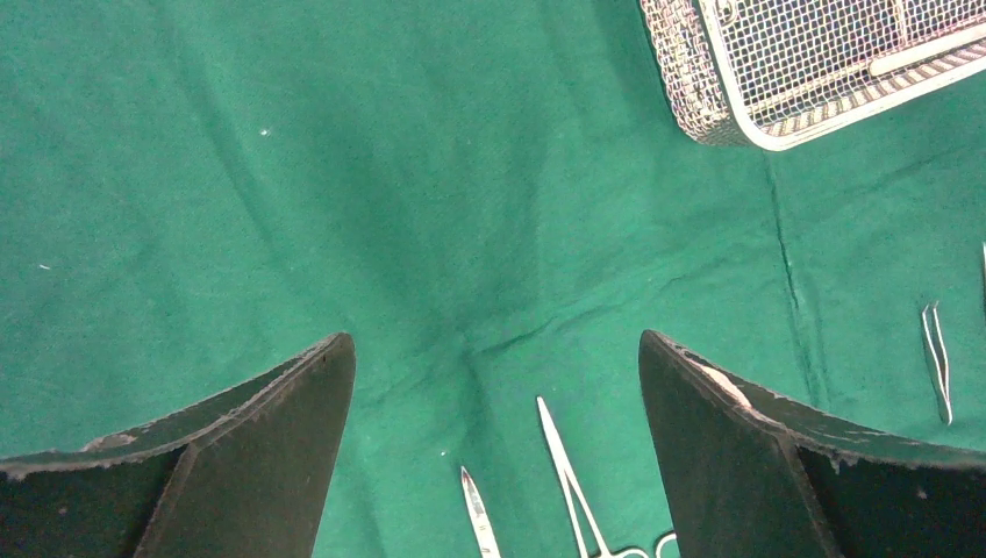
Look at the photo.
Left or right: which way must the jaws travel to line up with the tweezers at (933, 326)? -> right
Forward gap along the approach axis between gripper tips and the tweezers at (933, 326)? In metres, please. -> 0.122
